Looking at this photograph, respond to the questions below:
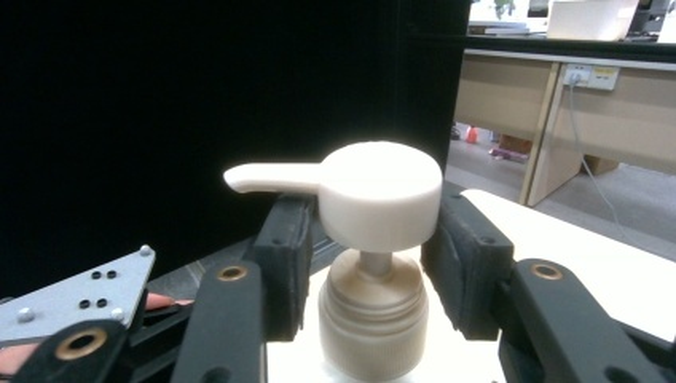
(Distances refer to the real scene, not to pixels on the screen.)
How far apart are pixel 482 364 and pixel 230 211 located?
100.7 cm

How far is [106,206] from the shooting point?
2.917 ft

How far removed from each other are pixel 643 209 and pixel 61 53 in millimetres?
2214

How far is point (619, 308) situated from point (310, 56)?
1.053 metres

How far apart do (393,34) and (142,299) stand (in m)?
1.246

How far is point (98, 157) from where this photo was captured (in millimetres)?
837

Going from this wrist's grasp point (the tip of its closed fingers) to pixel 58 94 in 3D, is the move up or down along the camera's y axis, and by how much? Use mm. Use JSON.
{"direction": "up", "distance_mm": 214}

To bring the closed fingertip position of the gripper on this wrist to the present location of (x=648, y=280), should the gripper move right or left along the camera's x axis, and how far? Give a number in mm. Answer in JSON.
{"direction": "right", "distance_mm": 324}

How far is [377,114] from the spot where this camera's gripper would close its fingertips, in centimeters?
136.7

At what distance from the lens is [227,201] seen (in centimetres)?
114.8

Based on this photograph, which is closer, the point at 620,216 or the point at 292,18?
the point at 292,18

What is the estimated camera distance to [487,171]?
2034mm

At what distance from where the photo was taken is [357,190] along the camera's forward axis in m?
0.080

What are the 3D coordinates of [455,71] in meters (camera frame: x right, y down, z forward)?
(0.408, -0.417, 1.199)

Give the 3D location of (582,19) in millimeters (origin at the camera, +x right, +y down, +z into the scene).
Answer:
(912, -638, 1279)

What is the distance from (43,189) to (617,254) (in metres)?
1.065

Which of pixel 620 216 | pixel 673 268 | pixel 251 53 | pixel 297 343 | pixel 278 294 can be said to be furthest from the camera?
pixel 620 216

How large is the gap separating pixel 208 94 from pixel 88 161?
1.124 feet

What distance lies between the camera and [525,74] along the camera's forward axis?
4.868ft

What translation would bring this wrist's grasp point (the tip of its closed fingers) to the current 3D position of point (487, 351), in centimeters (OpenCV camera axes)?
(12.3, 13.6, 19.3)

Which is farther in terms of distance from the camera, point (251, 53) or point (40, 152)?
point (251, 53)

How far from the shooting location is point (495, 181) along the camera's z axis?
1.928 m

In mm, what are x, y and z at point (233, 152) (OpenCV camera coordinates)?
(-329, -123, 1097)

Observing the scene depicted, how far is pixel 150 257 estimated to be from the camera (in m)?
0.199

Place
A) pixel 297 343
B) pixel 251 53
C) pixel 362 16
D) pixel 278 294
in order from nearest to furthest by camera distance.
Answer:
1. pixel 278 294
2. pixel 297 343
3. pixel 251 53
4. pixel 362 16

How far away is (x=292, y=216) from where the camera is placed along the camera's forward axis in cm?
8.4

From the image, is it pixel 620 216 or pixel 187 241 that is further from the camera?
pixel 620 216
